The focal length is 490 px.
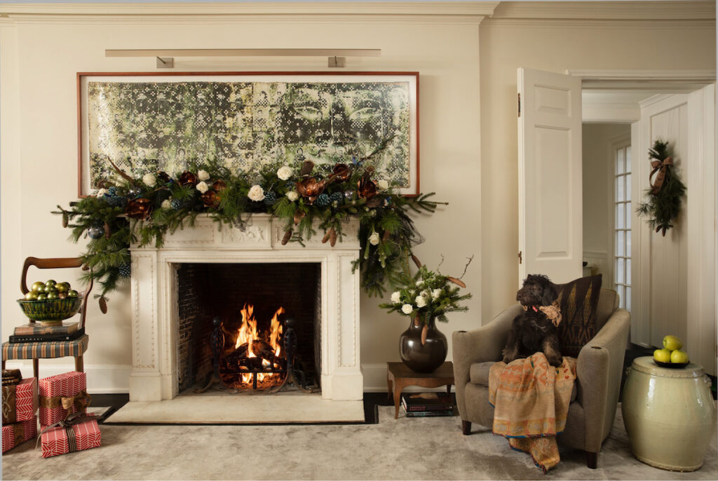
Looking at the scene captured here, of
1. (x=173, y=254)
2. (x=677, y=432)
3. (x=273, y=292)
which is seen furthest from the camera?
(x=273, y=292)

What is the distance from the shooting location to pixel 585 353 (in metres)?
2.40

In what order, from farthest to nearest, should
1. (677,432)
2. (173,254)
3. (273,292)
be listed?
(273,292) → (173,254) → (677,432)

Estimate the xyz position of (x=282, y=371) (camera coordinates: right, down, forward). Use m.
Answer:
(-0.59, 1.01, 3.75)

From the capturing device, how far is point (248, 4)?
3.58 metres

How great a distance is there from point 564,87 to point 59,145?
3.83 meters

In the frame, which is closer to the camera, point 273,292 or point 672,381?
point 672,381

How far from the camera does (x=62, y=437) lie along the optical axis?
8.64 feet

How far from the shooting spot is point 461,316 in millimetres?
3719

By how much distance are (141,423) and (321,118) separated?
2.40 metres

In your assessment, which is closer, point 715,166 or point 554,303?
point 554,303

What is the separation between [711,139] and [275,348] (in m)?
3.88

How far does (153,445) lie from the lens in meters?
2.73

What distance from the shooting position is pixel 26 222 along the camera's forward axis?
3.65 meters

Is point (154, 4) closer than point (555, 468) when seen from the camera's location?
No

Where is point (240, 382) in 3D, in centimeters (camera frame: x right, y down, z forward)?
(-91, 109, 375)

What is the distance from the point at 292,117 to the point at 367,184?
896mm

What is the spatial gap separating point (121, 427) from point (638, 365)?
2.99m

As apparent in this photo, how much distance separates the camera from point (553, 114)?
11.9ft

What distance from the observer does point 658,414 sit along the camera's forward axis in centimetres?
240

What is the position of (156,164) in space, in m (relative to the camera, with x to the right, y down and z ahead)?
(-1.52, -0.57, 3.64)

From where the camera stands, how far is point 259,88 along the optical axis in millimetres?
3641

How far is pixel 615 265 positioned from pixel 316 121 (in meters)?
4.31
